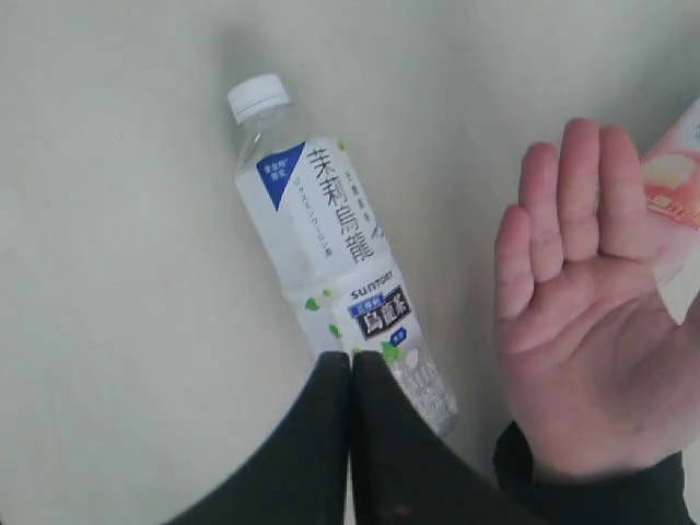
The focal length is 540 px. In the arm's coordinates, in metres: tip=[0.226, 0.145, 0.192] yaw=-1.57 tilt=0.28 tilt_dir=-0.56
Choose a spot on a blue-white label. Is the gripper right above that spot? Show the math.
Blue-white label: pixel (334, 246)
Where the gripper would land: (299, 271)
Gap right in the image ≈ 0.017 m
Gap up in the image ≈ 0.013 m
Image right, in the arm's axes = (cos(yaw), sin(yaw)) = (cos(-1.57), sin(-1.57)) = (0.001, -1.000)
Image up, in the arm's axes = (-sin(yaw), cos(yaw)) = (1.000, 0.001)
Move = gap right * image right + gap up * image up = 0.017 * (0.001, -1.000) + 0.013 * (1.000, 0.001) = (0.013, -0.017) m
Target = tip + move = (0.226, 0.145) + (0.013, -0.017) = (0.239, 0.128) m
Distance to move = sqrt(0.013^2 + (-0.017)^2) = 0.021 m
Lined up (within 0.02 m)? 0.021 >= 0.02, so no
